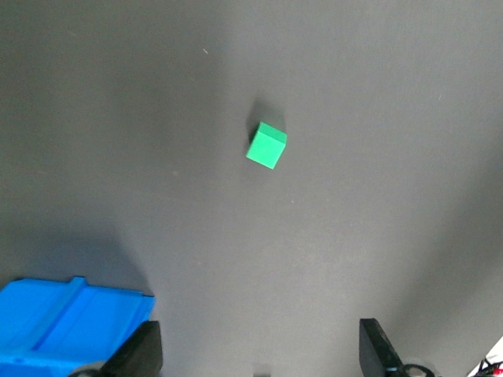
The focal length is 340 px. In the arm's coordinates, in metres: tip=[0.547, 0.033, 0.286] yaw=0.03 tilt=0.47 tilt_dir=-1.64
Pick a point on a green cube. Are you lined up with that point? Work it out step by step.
Green cube: pixel (267, 148)
Going straight down, the gripper lands at: (283, 146)
Offset right in the image ≈ -0.018 m
Offset up in the image ≈ -0.001 m
Image right, in the arm's axes = (cos(yaw), sin(yaw)) = (cos(0.03), sin(0.03)) = (1.000, 0.030)
Image up, in the arm's axes = (-sin(yaw), cos(yaw)) = (-0.030, 1.000)
Move = offset right × image right + offset up × image up = -0.018 × (1.000, 0.030) + (-0.001) × (-0.030, 1.000) = (-0.018, -0.002) m
Target = tip + move = (0.547, 0.033) + (-0.018, -0.002) = (0.529, 0.031) m
Distance to move = √((-0.018)² + (-0.002)²) = 0.018 m
Lined up (within 0.02 m)? 0.018 < 0.02, so yes
